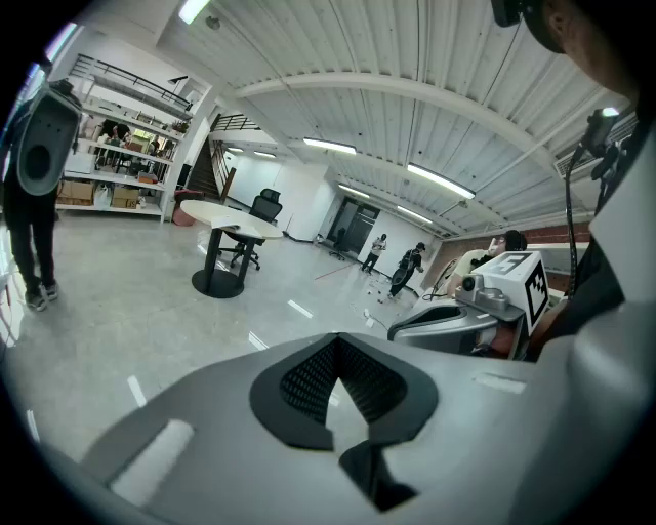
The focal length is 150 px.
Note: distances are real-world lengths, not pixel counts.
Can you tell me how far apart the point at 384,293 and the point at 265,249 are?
3.133 m

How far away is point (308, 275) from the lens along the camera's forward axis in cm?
290.9

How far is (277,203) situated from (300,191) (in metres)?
3.235

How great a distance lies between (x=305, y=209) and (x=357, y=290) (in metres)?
3.302

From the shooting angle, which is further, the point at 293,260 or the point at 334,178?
the point at 334,178

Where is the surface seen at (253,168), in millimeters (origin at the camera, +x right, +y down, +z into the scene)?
(-3255, -3834, 5509)

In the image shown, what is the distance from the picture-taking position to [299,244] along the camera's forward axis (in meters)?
5.019

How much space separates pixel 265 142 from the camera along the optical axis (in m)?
4.099

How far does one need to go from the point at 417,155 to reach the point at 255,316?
345.3cm

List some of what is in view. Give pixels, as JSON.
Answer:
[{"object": "table", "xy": [229, 212]}]

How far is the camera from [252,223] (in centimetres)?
137.7

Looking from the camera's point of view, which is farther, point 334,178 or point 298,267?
point 334,178

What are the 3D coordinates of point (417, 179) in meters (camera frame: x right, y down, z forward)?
(1.844, -1.734, 2.864)

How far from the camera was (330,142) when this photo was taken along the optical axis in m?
2.530

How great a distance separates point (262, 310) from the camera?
1454 mm

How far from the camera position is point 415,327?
133 mm

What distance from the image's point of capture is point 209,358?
745mm

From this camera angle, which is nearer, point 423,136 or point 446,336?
point 446,336
